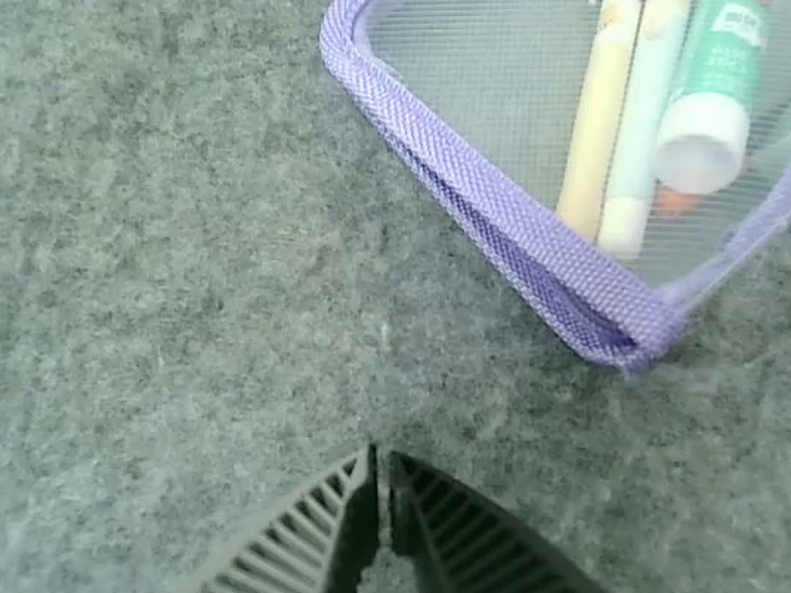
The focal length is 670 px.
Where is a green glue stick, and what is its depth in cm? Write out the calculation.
Location: (705, 124)
Endpoints: (673, 86), (753, 101)
Apparent span = √((753 - 673)² + (101 - 86)²) = 81 px
True span ≈ 1.8 cm
Distance = focal length · true span / apparent span = 670 · 1.8 / 81 = 14.9 cm
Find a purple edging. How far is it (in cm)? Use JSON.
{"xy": [603, 292], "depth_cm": 13.3}
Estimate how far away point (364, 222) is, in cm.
17.1
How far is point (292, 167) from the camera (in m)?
0.174
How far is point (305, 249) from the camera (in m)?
0.168
